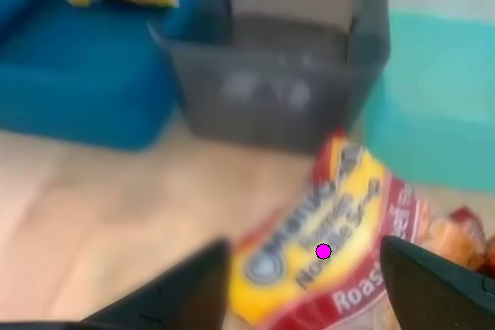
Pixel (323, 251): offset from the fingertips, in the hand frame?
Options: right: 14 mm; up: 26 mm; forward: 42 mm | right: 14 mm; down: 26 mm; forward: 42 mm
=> right: 14 mm; down: 26 mm; forward: 42 mm
